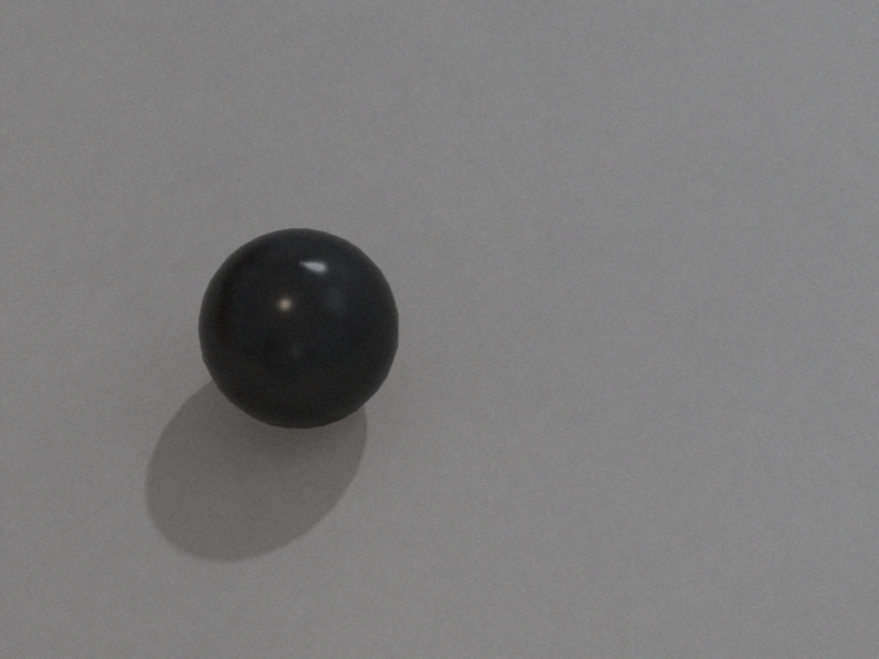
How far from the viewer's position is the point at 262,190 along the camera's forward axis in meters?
0.469

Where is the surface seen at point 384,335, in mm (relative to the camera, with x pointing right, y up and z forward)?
(-11, -1, 407)

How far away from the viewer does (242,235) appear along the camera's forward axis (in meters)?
0.460

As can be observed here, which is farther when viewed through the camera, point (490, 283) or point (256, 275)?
point (490, 283)

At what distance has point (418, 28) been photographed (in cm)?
50.3

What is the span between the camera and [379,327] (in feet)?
1.332

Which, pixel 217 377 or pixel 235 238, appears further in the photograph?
pixel 235 238

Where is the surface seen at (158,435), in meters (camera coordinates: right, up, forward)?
(-0.057, -0.021, 0.425)

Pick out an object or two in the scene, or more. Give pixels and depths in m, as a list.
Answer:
- ball (299, 328): 0.397 m

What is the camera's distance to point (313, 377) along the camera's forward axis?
1.312ft

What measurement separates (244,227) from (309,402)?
0.231ft

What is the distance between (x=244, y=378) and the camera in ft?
1.321

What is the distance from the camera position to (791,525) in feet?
1.351

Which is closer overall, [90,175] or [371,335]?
[371,335]

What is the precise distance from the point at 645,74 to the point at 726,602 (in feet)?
0.478

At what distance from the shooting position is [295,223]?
46.2 centimetres

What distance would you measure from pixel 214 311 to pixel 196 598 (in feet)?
0.180

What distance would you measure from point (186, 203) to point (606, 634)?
14.1 centimetres
